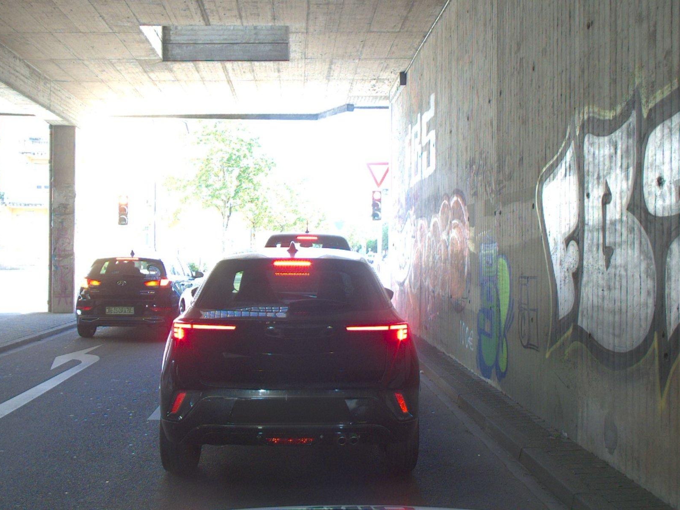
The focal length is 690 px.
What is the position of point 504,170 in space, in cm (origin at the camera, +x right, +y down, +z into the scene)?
(174, -85, 729)

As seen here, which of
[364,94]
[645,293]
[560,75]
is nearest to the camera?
[645,293]

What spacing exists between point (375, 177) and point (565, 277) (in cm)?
1420

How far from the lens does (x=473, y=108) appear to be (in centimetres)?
859

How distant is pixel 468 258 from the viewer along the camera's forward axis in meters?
8.96

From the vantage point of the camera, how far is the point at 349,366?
168 inches

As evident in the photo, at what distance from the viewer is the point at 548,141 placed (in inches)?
242

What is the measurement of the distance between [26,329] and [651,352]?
10790 millimetres

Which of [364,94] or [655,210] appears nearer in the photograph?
[655,210]

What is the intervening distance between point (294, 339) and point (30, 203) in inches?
1857

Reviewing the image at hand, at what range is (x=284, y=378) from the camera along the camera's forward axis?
14.2 feet

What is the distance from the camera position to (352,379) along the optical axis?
427 centimetres

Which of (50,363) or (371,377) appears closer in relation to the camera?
(371,377)

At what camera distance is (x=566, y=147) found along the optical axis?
571 centimetres

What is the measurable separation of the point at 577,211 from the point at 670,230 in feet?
4.60

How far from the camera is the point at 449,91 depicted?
9906 mm

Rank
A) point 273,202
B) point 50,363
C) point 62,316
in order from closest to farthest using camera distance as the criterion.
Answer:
point 50,363 < point 62,316 < point 273,202

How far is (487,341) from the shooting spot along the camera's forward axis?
805cm

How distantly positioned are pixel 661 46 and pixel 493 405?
3.65 m

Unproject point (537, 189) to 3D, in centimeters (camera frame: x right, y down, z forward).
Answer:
(183, -58, 641)

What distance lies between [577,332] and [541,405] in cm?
111

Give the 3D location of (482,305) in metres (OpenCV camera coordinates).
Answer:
(1.69, 0.58, 8.20)

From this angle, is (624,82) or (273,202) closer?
(624,82)
